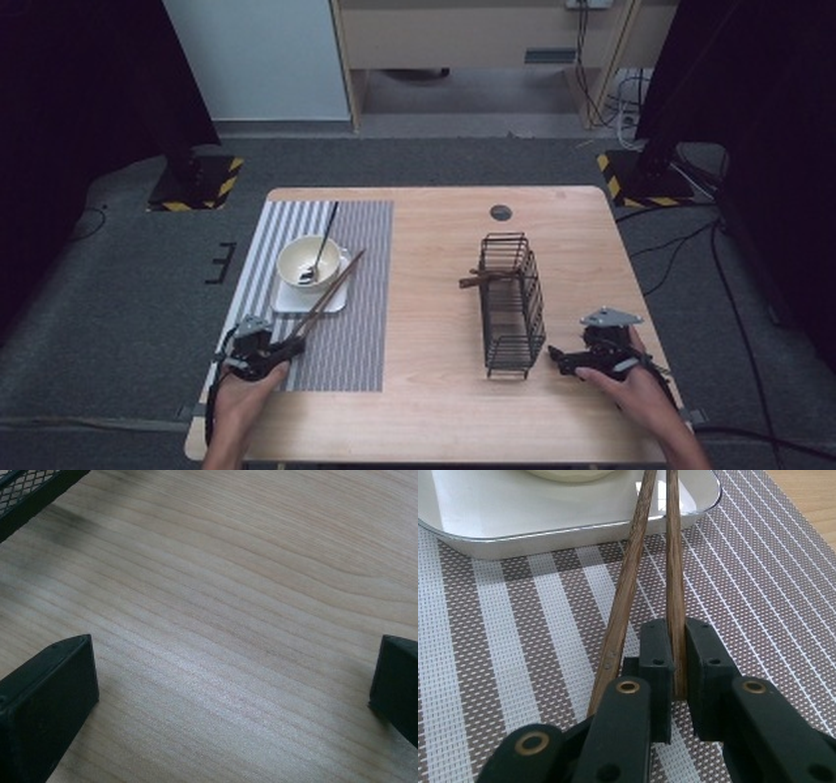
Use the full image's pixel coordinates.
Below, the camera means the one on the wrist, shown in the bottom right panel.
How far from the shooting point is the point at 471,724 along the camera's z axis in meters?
0.097

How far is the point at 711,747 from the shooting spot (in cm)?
10.5

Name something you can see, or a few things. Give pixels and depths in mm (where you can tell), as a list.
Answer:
- striped placemat (466, 666): 105 mm
- white square plate (499, 534)

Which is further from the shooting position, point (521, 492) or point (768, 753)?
point (521, 492)

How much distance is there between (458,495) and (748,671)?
16.0 centimetres

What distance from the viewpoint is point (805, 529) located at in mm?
184

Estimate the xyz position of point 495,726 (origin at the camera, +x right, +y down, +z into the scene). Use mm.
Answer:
(-44, 33, 97)

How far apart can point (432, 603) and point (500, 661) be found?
3.7 centimetres

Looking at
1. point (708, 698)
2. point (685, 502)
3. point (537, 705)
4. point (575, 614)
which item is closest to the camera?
point (708, 698)

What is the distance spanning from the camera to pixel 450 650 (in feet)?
0.352

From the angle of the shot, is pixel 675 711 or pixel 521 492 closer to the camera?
pixel 675 711

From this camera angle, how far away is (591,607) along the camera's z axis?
0.126 meters

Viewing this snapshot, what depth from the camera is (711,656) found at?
7.7 centimetres

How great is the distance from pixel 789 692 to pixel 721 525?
0.343 feet

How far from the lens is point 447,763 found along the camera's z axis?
90 millimetres

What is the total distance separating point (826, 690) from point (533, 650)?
0.430 feet

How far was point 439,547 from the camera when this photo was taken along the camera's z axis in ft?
0.421

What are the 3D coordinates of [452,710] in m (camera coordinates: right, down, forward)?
(-0.058, 0.028, 0.098)
